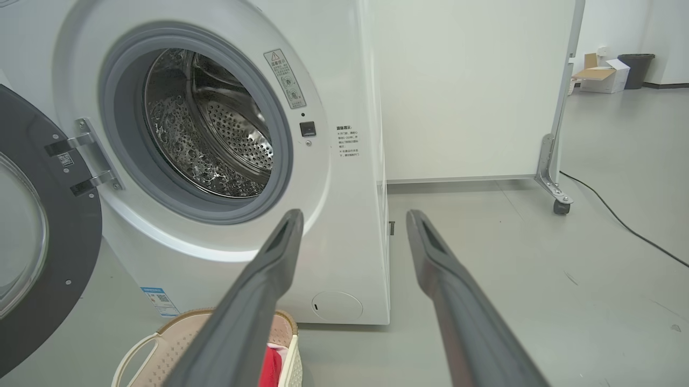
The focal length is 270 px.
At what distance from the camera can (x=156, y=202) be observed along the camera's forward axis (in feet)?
1.508

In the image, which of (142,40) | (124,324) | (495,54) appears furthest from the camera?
(495,54)

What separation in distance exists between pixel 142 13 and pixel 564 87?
3.257ft

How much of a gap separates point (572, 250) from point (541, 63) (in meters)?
0.519

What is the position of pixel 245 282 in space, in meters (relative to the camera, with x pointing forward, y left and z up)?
(0.070, 0.026, -0.024)

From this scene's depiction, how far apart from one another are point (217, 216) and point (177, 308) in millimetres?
289

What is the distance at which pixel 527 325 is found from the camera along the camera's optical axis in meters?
0.512

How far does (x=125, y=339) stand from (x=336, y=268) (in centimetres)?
56.4

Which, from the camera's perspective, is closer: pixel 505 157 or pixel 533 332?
pixel 533 332

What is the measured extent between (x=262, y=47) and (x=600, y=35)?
9.589ft

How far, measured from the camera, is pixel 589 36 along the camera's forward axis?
6.574 feet

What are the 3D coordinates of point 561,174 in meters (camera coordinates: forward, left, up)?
(1.005, -0.849, 0.070)

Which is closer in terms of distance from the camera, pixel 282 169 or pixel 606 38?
pixel 282 169

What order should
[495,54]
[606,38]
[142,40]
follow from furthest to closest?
[606,38], [495,54], [142,40]

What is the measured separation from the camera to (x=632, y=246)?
0.646m

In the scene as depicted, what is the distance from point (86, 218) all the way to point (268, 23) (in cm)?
40.2

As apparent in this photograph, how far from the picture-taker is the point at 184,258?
49.2 cm

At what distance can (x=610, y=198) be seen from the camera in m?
0.832

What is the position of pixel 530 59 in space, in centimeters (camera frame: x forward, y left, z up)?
(72.1, -52.4, 37.5)

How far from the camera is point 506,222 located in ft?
2.639

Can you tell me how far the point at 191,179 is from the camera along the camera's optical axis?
0.520 m

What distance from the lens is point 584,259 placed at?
636 mm

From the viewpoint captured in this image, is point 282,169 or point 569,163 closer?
point 282,169
